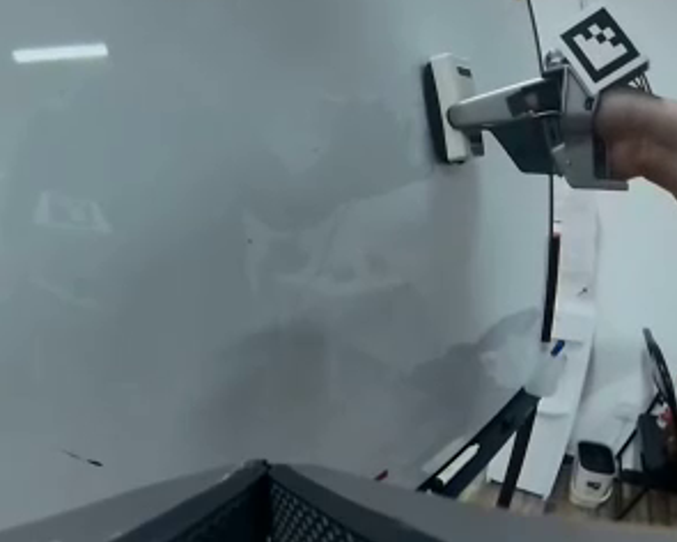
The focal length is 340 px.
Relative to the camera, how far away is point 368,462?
36.2 cm

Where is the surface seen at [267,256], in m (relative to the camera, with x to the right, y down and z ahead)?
(-0.050, -0.011, 0.245)

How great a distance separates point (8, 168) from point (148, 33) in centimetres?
11.7

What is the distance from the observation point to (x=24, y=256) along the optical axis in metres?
0.135

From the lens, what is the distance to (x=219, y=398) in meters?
0.227

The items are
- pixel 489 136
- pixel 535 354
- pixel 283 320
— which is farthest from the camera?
pixel 535 354

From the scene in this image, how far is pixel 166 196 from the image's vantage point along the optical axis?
18.9 cm

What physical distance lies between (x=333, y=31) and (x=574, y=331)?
1400 millimetres

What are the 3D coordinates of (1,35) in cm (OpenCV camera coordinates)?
(-16.8, -13.3, 11.0)

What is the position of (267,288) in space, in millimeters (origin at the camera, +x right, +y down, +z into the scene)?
(-51, 12, 247)

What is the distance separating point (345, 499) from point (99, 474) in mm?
190

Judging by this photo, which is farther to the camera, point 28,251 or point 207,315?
point 207,315

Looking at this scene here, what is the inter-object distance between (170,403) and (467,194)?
412 millimetres

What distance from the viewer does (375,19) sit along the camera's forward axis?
0.307 m

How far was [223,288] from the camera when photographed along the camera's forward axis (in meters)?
0.222

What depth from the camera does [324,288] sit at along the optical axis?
0.942ft

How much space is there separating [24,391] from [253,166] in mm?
204

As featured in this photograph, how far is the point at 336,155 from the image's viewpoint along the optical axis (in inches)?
11.13

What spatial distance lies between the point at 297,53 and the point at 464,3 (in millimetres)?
362

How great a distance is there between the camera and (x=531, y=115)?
31.0 cm

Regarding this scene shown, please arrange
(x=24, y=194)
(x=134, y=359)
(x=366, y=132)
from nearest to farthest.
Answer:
(x=24, y=194) < (x=134, y=359) < (x=366, y=132)

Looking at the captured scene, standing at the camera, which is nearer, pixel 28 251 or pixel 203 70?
pixel 28 251

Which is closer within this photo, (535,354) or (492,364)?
(492,364)
